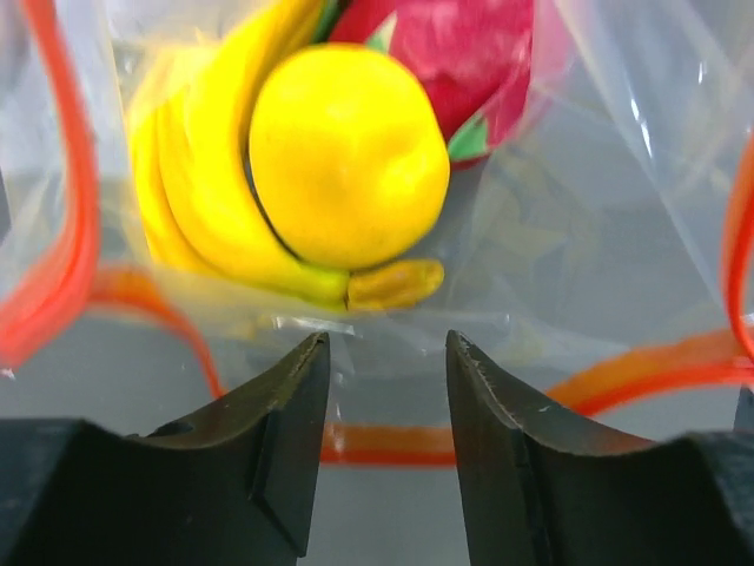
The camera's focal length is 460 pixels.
Operator: Is the round yellow fruit at (348, 155) inside 0.03 meters of the manipulator's finger tips? If it isn't there, say 'null'.
Robot: No
Operator: How far must I push the gripper forward so the fingertips line up with the dragon fruit, in metres? Roughly is fine. If it isn't there, say 'null'.
Robot: Approximately 0.10 meters
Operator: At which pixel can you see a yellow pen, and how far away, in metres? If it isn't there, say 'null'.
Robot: null
